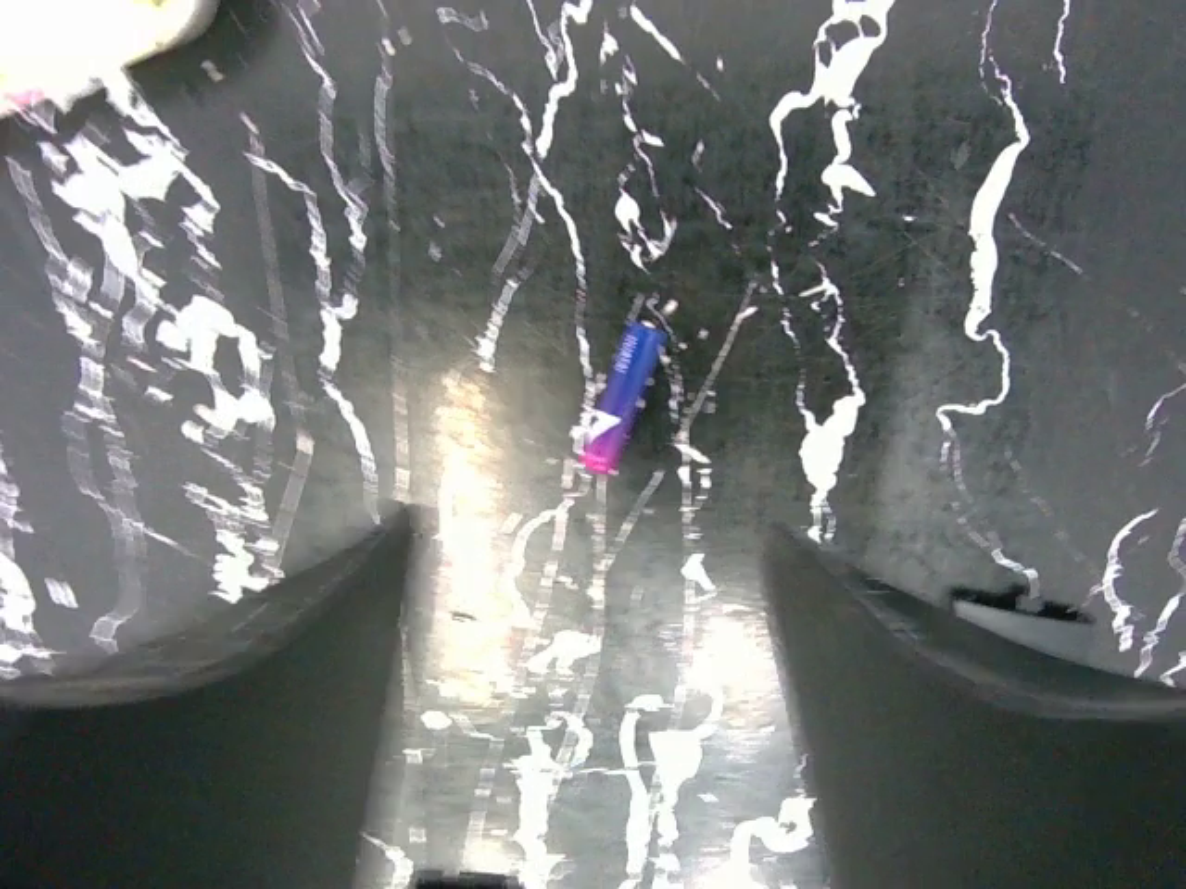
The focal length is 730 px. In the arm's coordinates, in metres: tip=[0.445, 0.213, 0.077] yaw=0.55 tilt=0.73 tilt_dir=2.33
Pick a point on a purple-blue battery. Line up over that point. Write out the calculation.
Purple-blue battery: at (606, 430)
Where the gripper would land: (634, 482)
Offset right in the picture: about -0.007 m
Offset up in the picture: about 0.017 m
Picture right, in the arm's axes = (cos(yaw), sin(yaw)) = (cos(0.55), sin(0.55)) = (0.853, 0.523)
Picture up, in the arm's axes = (-sin(yaw), cos(yaw)) = (-0.523, 0.853)
Move = offset right * picture right + offset up * picture up = -0.007 * (0.853, 0.523) + 0.017 * (-0.523, 0.853) = (-0.015, 0.011) m
Goal = tip + move = (0.445, 0.213) + (-0.015, 0.011) = (0.430, 0.224) m
Length of the move = sqrt((-0.015)^2 + 0.011^2) = 0.019 m
Lined up before moving (within 0.02 m)? 0.019 < 0.02, so yes
